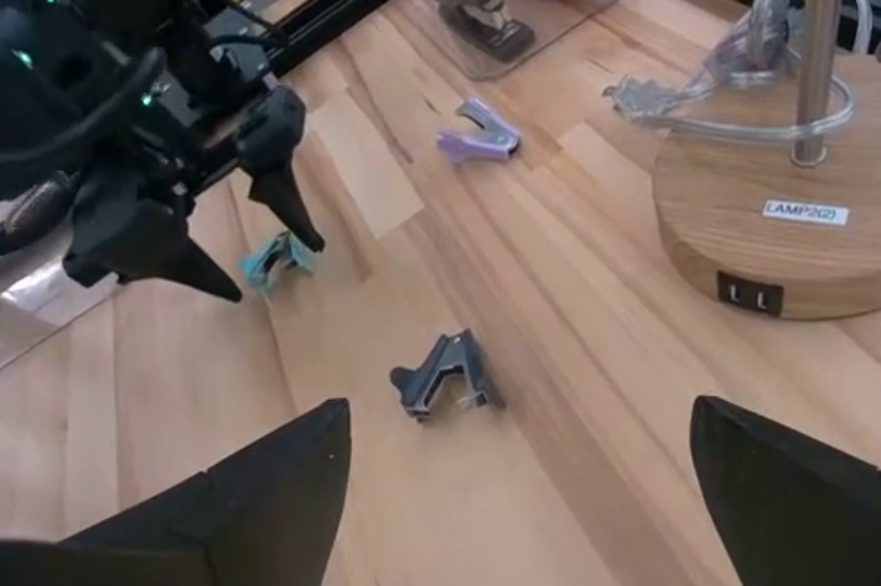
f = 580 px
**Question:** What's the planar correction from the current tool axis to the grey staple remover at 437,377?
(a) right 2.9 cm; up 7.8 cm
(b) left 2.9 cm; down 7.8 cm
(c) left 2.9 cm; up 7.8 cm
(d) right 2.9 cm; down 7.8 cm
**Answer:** b

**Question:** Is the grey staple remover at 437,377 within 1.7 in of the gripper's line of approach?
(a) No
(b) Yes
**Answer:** a

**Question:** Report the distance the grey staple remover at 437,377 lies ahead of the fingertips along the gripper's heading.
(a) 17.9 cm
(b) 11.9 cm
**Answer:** a

